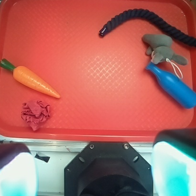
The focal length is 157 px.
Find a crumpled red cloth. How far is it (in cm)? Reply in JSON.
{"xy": [35, 113], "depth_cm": 26.9}
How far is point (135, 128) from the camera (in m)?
0.296
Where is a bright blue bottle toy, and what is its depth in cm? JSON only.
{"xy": [174, 86], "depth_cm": 27.4}
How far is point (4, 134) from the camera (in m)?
0.277
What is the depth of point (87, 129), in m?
0.293
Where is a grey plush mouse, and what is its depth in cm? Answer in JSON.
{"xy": [160, 48], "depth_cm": 27.3}
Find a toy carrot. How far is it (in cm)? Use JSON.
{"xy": [30, 79], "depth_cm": 28.2}
